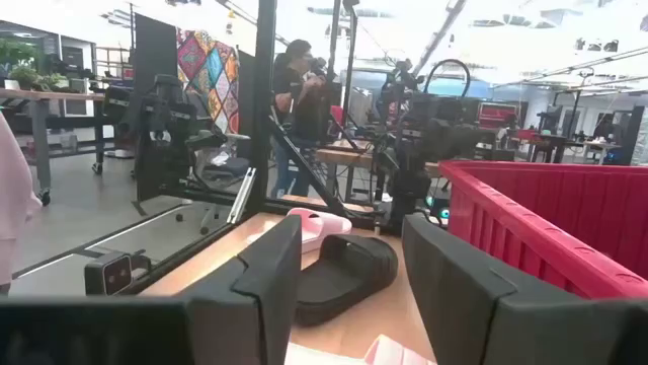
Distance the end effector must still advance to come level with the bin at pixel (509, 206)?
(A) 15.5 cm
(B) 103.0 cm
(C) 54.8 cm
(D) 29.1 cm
(A) 15.5 cm
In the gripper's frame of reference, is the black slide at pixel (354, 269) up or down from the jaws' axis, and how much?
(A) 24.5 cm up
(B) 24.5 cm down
(B) 24.5 cm down
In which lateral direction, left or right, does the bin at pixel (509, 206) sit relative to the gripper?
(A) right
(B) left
(A) right
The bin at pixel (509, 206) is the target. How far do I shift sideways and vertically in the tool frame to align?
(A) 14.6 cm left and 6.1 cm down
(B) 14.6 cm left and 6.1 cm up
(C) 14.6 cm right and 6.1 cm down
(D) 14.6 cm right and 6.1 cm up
(C) 14.6 cm right and 6.1 cm down
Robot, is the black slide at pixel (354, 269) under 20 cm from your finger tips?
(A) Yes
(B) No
(B) No
